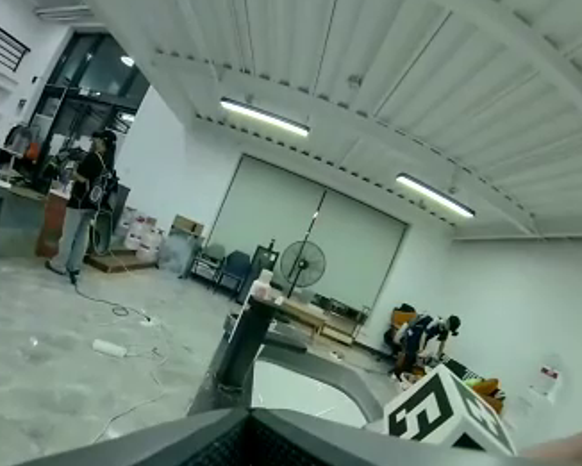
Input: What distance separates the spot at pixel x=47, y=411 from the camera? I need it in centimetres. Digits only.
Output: 74.8
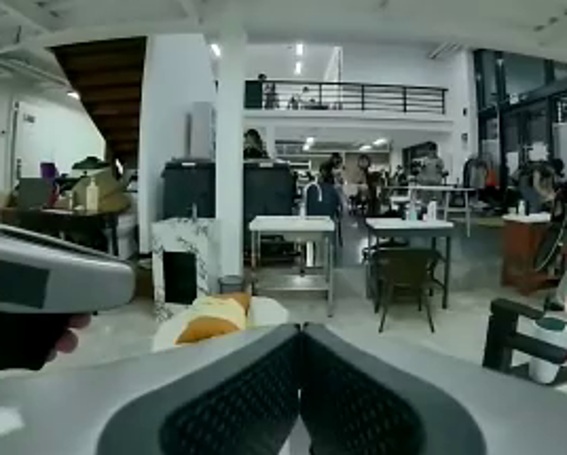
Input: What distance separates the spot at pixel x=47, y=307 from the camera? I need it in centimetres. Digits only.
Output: 14.2
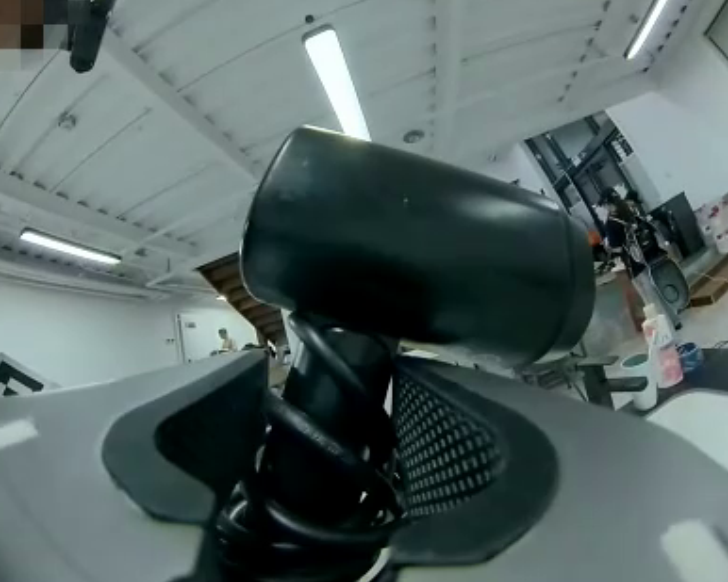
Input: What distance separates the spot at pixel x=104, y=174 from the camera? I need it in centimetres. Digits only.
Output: 178.9
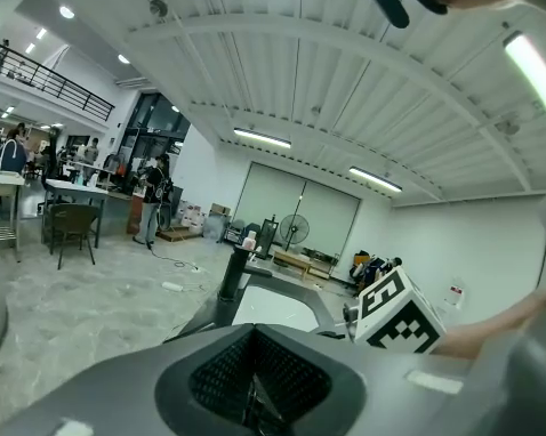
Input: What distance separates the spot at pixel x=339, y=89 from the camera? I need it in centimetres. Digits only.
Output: 195.3
